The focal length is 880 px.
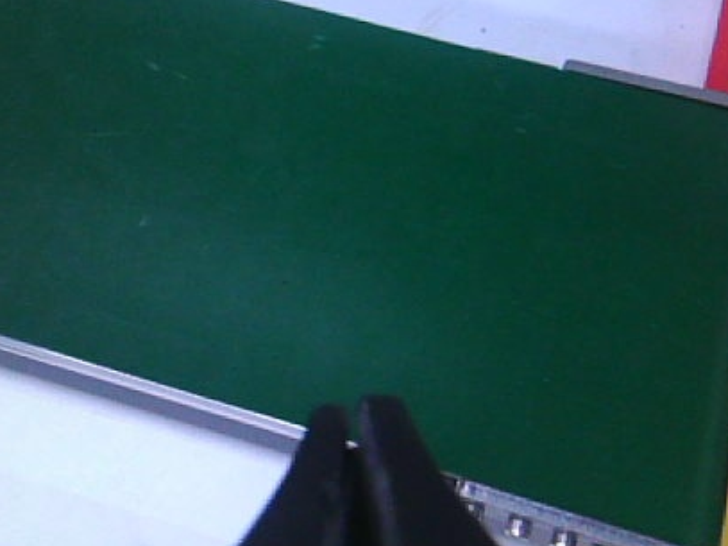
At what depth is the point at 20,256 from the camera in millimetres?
291

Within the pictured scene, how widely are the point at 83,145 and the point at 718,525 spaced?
236mm

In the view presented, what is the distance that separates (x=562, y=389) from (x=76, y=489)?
0.185 m

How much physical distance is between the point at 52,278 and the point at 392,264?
112mm

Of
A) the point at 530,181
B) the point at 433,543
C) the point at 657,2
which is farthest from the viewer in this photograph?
the point at 657,2

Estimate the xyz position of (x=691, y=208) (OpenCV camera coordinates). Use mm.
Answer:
(108, -21, 294)

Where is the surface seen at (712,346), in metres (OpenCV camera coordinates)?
(0.109, 0.023, 0.279)

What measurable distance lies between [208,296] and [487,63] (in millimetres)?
128

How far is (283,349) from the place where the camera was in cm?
28.0

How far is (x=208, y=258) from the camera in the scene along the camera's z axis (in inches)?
11.43

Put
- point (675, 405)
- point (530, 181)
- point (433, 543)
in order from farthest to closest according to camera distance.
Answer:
point (530, 181) → point (675, 405) → point (433, 543)

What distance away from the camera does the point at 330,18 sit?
31.9 centimetres

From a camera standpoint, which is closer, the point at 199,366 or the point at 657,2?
the point at 199,366

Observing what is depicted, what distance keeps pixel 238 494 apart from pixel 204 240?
10.3cm

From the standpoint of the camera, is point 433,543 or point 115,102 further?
point 115,102

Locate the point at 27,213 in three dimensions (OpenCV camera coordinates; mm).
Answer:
(-113, -20, 296)

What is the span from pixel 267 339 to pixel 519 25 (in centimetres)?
20.7

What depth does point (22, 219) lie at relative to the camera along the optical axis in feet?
0.969

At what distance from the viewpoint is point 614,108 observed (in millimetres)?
307

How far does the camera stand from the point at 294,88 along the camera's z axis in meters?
0.310

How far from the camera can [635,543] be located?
10.24 inches

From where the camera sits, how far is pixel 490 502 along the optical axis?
10.44 inches

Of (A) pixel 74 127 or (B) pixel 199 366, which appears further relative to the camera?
(A) pixel 74 127
